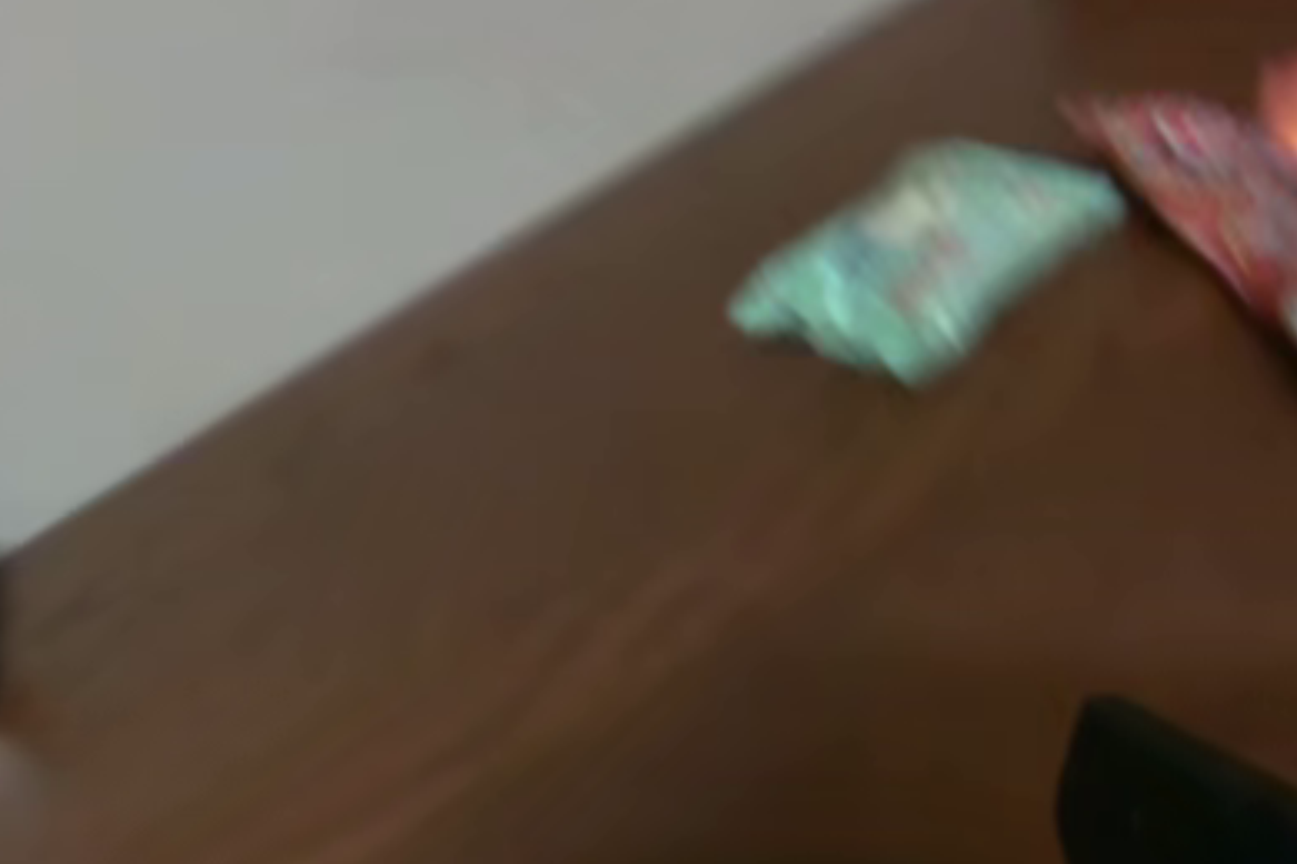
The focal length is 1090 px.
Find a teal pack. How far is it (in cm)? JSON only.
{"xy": [891, 285], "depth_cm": 39.4}
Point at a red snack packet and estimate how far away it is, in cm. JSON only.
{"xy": [1291, 241], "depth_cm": 33.6}
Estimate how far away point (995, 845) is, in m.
0.254
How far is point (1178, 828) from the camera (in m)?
0.078
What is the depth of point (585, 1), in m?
0.596
